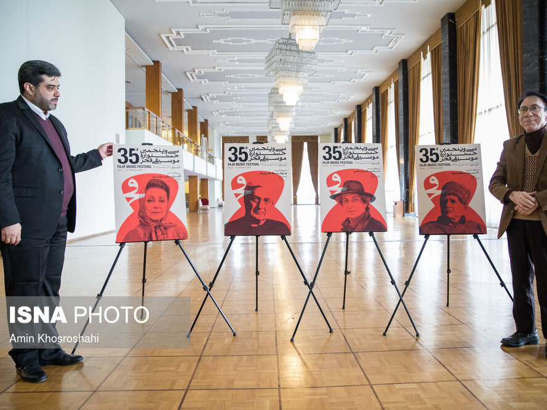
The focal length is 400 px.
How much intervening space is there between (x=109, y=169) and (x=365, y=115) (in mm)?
14194

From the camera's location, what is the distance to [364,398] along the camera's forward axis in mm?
2071

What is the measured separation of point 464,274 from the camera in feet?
16.0

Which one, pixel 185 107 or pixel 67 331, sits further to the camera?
pixel 185 107

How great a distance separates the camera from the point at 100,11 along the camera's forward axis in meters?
9.59

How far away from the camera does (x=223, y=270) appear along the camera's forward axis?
5.44 meters

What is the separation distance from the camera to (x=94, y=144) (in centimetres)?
933

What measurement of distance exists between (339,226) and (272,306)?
115 cm

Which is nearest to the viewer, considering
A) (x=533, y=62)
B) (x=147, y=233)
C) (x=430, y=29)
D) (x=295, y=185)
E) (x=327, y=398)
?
(x=327, y=398)

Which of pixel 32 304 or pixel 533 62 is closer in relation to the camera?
pixel 32 304

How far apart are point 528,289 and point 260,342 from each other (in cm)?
186

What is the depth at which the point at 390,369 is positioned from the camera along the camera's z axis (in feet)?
7.85

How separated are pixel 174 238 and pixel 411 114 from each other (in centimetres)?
1326

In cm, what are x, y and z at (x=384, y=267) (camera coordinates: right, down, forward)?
(151, 85, 546)

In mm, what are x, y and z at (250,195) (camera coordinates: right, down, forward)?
(-177, -71, 3082)

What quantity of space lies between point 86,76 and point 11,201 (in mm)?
7800

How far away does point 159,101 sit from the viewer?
14.2 metres

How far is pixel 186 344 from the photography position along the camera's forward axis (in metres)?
2.84

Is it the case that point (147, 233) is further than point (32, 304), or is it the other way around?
point (147, 233)

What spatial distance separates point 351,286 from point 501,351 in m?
1.94

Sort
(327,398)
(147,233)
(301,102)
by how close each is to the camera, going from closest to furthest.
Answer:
(327,398) → (147,233) → (301,102)

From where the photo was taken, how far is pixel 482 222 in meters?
3.29

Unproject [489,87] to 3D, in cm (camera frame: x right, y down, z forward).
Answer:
(524, -285, 967)
